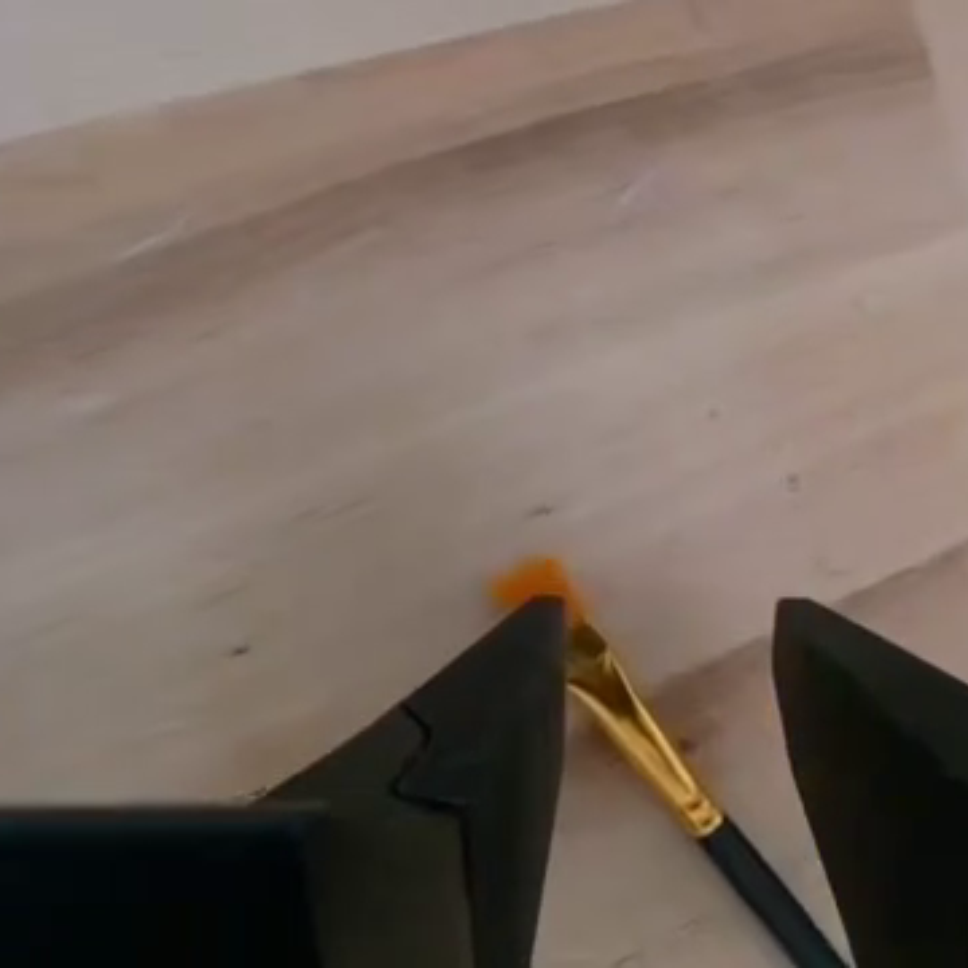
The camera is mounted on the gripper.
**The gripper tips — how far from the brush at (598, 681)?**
Roughly 1.2 centimetres.

